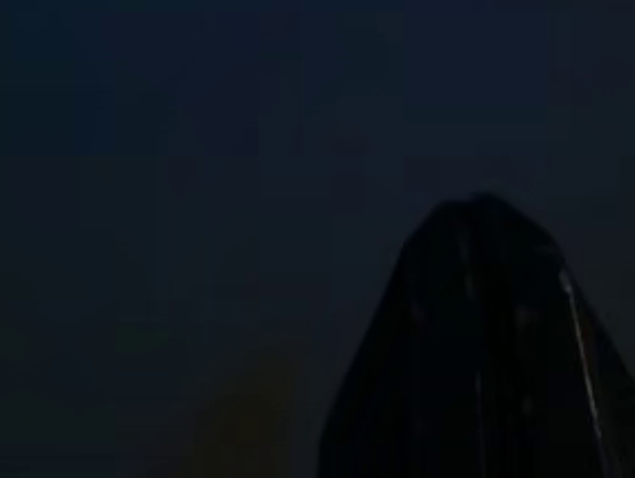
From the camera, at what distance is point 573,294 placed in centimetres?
8.3

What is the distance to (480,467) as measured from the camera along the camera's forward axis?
0.074 metres

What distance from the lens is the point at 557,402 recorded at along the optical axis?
0.246ft

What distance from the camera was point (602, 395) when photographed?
7.5cm

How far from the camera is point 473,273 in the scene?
86mm
